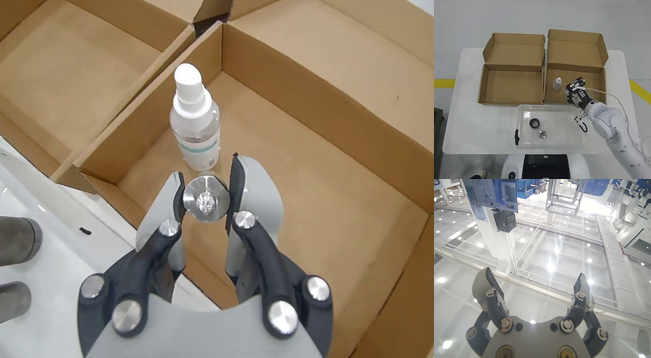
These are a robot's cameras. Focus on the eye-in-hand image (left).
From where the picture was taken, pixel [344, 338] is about 20.0 cm away.
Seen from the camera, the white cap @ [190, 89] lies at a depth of 11.7 cm.
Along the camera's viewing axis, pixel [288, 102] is 24.2 cm out.
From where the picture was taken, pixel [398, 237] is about 22.2 cm away.
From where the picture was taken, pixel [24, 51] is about 28.4 cm away.
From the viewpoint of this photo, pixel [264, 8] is 24.3 cm away.
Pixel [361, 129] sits 20.7 cm from the camera.
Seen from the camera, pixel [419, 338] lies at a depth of 14.8 cm.
